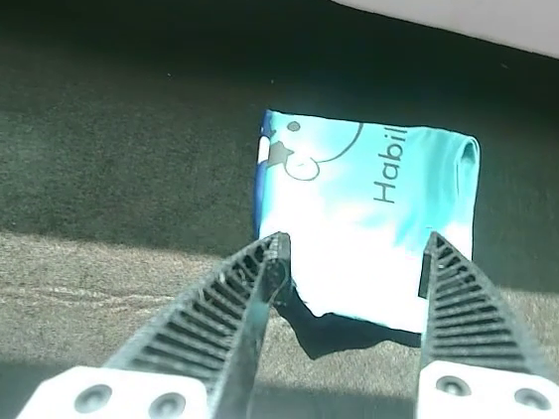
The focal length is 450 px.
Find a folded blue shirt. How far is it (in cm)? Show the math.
Position in the image: (375, 205)
Edges: (352, 349), (371, 123)
Apparent size = sqrt((371 - 352)^2 + (349 - 123)^2) = 227 px
Physical size: about 18.0 cm
Depth = focal length * physical size / apparent size = 450 * 18.0 / 227 = 35.7 cm
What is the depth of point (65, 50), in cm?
38.2
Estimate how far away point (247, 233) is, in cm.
35.9
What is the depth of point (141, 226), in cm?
34.4
